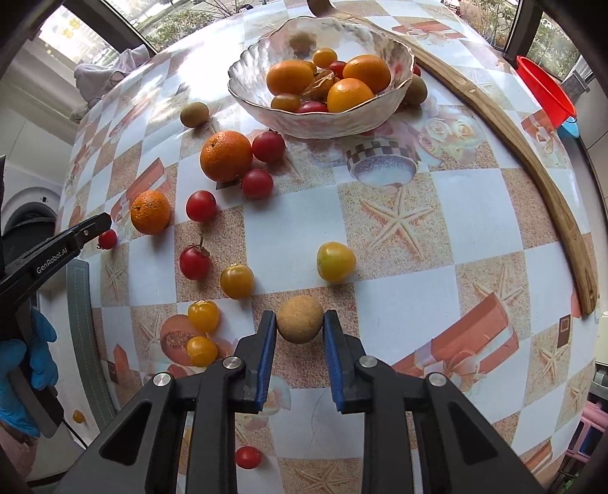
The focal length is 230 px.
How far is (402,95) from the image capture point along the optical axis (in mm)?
101

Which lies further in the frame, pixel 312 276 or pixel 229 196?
pixel 229 196

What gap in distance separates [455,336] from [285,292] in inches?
4.36

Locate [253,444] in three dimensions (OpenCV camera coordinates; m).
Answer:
(-0.034, 0.139, 0.132)

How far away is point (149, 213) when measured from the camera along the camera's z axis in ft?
0.489

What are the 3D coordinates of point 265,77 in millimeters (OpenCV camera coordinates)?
(-27, -150, 149)

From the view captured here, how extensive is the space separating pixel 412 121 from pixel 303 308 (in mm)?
153

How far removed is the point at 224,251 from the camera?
0.156m

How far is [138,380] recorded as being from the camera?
16.4 centimetres

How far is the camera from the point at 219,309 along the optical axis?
0.151m

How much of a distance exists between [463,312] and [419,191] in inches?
3.18

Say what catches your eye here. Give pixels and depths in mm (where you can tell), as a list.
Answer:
- glass bowl (262, 110)
- blue glove (41, 366)
- round tan fruit (300, 319): 110 mm
- small orange (150, 212): 150 mm
- curved wooden strip (532, 160)

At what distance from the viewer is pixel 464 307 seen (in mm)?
115

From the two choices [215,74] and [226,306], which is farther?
[215,74]

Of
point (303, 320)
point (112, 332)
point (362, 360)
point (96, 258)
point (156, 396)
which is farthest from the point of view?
point (96, 258)

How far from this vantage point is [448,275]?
0.120 meters

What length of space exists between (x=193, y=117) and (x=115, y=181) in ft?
0.454

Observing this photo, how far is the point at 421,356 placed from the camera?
0.118m
